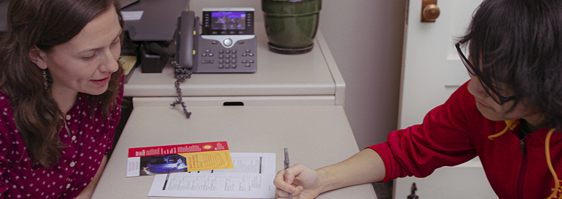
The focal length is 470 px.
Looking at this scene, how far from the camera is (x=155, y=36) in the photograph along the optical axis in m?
1.40

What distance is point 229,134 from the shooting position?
1.17m

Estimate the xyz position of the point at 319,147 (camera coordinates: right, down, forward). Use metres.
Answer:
(0.09, 0.11, 1.11)

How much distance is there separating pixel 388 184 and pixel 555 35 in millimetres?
1613

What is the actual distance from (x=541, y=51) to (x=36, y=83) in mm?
864

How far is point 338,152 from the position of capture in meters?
1.09

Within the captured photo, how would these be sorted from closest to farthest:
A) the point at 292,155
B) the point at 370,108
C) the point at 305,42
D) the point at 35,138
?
the point at 35,138 < the point at 292,155 < the point at 305,42 < the point at 370,108

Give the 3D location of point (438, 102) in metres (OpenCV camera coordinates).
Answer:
(0.59, 0.01, 1.78)

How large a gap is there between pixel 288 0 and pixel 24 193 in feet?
3.00

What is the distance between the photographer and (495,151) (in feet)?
3.06

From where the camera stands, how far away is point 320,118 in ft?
4.15

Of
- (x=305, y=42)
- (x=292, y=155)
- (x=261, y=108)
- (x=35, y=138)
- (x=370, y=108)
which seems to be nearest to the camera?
(x=35, y=138)

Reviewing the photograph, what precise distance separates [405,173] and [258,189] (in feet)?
1.13

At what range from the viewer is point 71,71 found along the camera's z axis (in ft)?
2.98

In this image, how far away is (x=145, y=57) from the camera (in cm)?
143

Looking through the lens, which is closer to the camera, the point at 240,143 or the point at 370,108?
the point at 240,143

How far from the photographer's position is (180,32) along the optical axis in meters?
1.42

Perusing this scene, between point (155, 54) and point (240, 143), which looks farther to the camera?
point (155, 54)

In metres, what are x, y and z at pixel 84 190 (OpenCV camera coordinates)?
(-0.46, 0.21, 1.09)

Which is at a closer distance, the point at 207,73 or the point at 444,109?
the point at 444,109

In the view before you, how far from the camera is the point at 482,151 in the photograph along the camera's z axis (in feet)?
3.26

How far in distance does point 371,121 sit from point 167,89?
1187 millimetres

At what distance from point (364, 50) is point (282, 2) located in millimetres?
706
